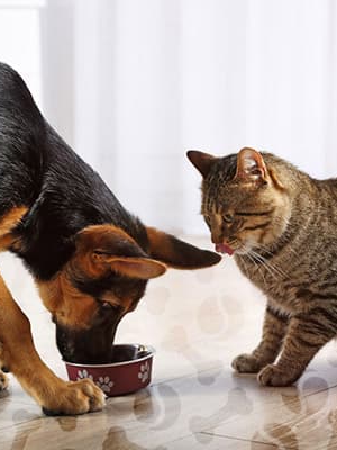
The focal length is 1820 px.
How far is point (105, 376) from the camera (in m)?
2.415
